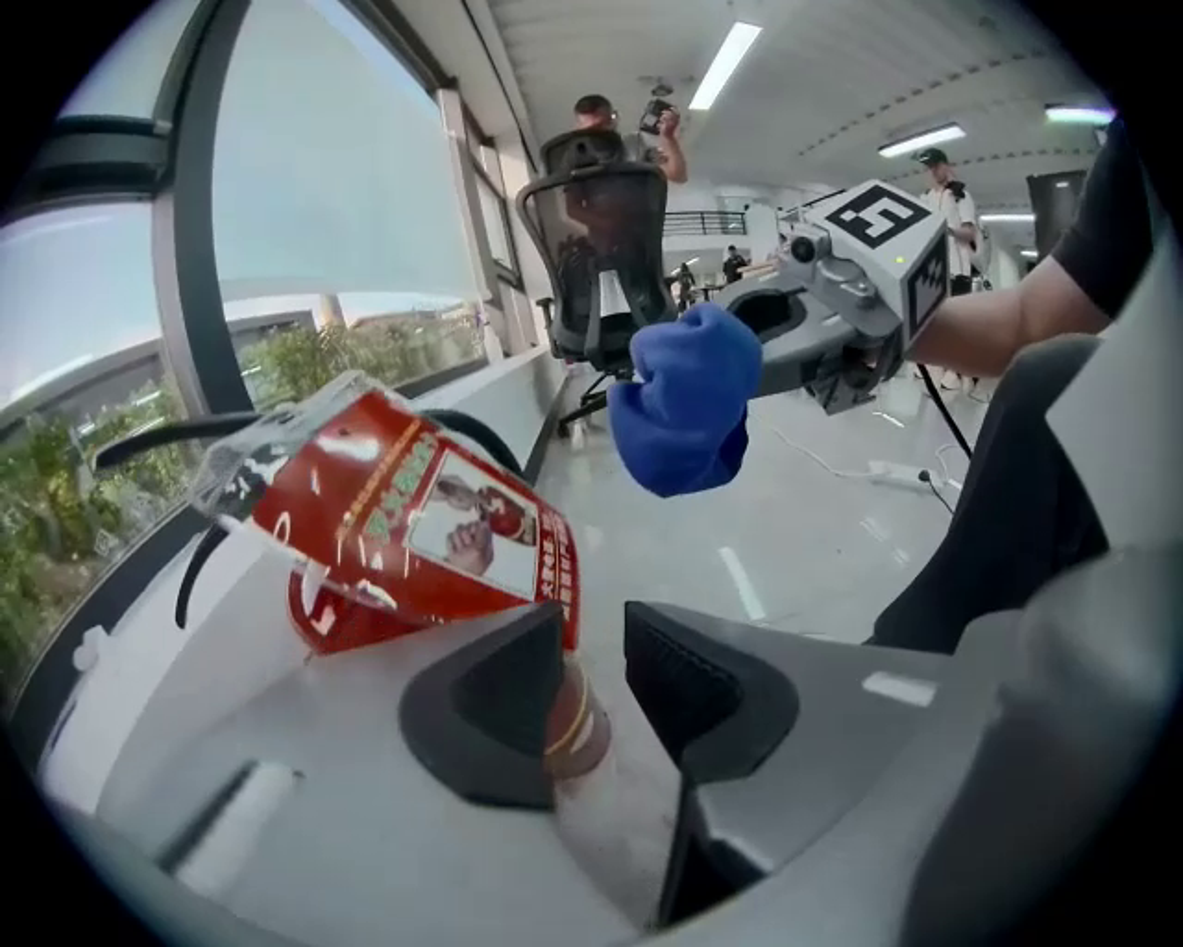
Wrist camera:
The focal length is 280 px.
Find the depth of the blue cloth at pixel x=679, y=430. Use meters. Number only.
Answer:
0.124
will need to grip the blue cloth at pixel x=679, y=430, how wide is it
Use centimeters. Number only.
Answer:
6.8
